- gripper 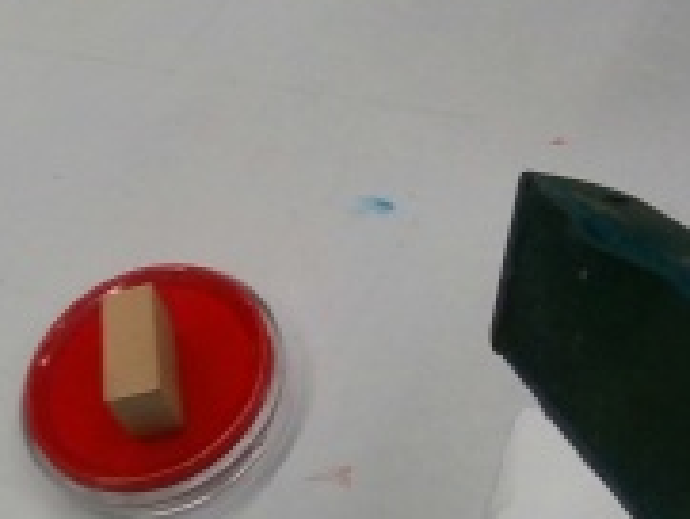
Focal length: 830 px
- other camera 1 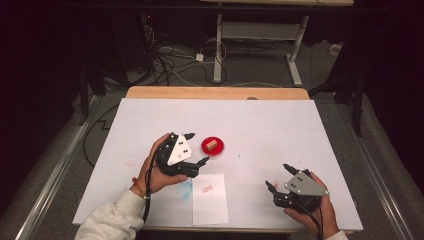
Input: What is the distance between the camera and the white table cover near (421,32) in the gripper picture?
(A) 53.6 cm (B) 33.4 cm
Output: (B) 33.4 cm
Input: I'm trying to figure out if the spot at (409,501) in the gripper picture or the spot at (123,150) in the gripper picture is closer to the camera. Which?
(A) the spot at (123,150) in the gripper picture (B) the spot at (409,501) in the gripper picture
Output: (B) the spot at (409,501) in the gripper picture
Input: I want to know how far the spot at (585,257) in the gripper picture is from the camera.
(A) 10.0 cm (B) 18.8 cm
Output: (A) 10.0 cm
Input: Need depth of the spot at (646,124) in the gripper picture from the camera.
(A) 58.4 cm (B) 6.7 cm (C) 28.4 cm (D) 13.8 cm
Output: (C) 28.4 cm
